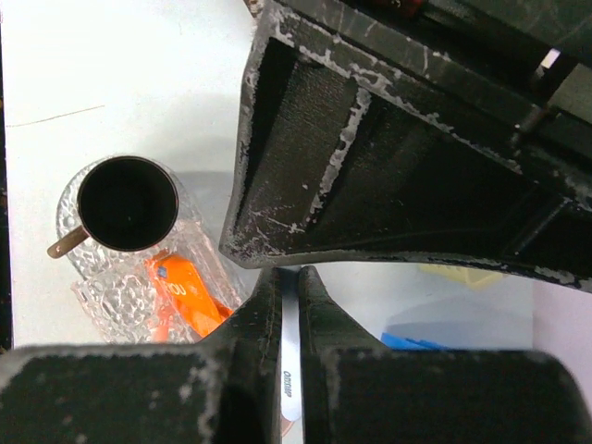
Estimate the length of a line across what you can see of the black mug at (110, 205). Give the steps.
Actual size ≈ 6.3 cm
Edges: (107, 159), (114, 249)
Apparent size = √((114 − 107)² + (249 − 159)²) = 90 px
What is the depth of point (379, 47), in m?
0.063
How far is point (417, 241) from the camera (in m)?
0.092
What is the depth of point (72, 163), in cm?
33.9
